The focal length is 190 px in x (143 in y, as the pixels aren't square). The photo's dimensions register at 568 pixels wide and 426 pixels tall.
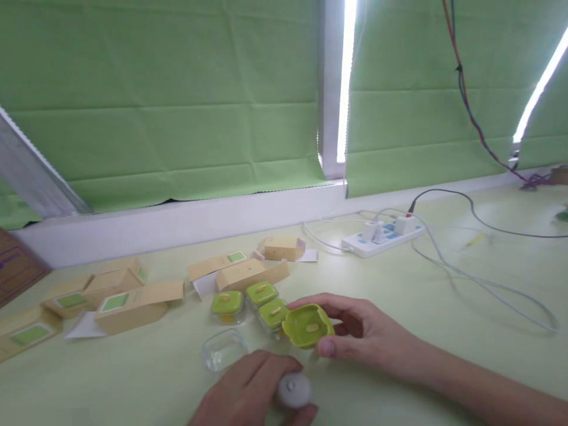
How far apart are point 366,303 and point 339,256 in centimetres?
21.9

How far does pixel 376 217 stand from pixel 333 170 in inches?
12.14

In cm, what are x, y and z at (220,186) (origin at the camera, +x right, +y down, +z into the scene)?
(-19.2, -10.5, 57.4)

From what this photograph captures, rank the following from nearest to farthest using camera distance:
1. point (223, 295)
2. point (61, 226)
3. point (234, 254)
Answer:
point (223, 295)
point (234, 254)
point (61, 226)

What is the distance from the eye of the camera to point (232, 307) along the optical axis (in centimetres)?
27.5

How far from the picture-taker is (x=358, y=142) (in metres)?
0.54

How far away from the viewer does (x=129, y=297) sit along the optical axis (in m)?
0.29

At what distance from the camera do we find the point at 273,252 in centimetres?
42.7

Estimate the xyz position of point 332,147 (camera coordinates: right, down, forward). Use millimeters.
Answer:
(149, -272, 617)

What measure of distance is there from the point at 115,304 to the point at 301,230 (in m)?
0.44

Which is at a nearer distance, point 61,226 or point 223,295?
point 223,295

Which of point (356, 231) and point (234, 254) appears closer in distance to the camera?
point (234, 254)

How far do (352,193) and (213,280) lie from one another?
510 mm

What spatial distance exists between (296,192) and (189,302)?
1.445 feet

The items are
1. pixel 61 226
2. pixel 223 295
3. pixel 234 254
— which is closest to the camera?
pixel 223 295

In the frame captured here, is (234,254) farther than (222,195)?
No

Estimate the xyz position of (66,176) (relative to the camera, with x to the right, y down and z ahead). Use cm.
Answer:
(-57.6, -12.7, 48.6)

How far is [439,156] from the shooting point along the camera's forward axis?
0.66 meters

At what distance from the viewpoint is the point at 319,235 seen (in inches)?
20.41

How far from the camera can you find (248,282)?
32.4cm

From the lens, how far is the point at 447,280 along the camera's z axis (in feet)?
1.15

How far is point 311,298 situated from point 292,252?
0.20 metres

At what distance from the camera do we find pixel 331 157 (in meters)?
0.64
